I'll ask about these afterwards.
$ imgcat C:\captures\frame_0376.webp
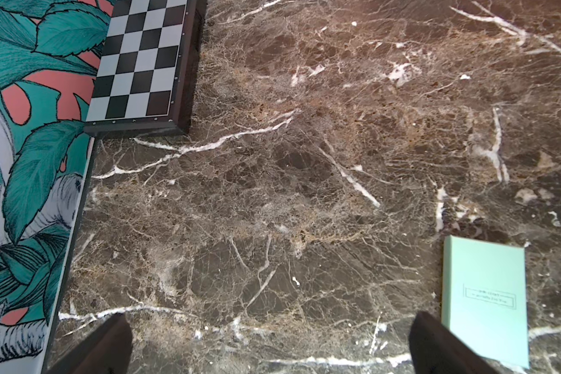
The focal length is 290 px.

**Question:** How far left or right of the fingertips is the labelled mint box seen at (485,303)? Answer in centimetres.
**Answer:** right 16.8

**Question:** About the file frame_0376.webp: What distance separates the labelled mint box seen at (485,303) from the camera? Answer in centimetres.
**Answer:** 22.1

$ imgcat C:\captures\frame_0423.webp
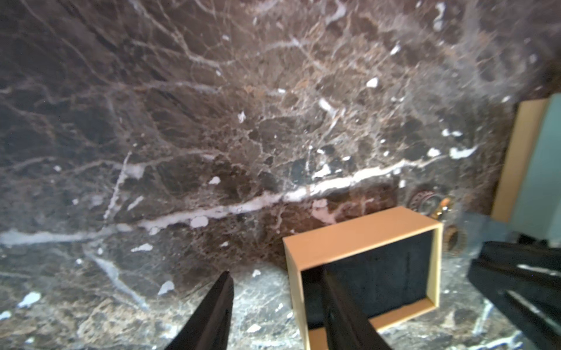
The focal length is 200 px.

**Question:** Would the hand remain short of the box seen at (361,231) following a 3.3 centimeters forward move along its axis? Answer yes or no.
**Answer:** No.

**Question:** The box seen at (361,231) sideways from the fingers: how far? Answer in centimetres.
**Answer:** right 4.4

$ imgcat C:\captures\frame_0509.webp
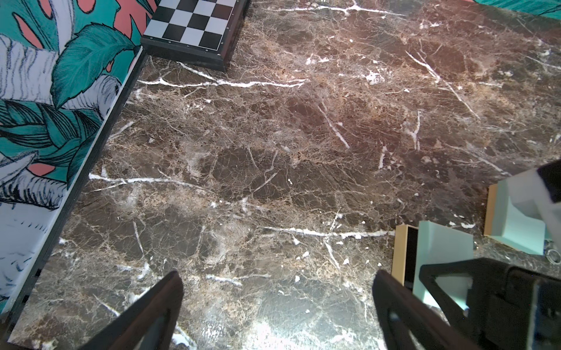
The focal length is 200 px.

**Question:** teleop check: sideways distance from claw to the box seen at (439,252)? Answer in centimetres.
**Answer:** right 17.8

